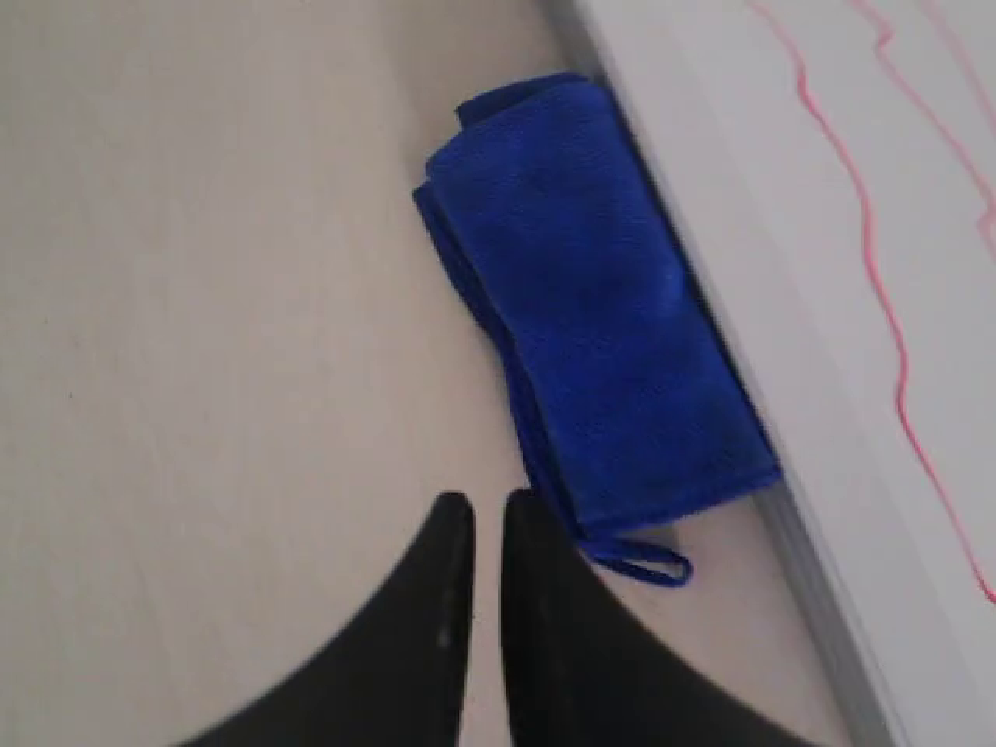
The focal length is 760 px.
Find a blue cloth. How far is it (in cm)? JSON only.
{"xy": [638, 428], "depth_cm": 23.3}
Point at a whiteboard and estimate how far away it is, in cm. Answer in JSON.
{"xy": [817, 136], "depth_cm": 28.7}
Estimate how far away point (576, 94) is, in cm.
25.2
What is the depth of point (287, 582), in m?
0.265
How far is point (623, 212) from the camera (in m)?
0.242
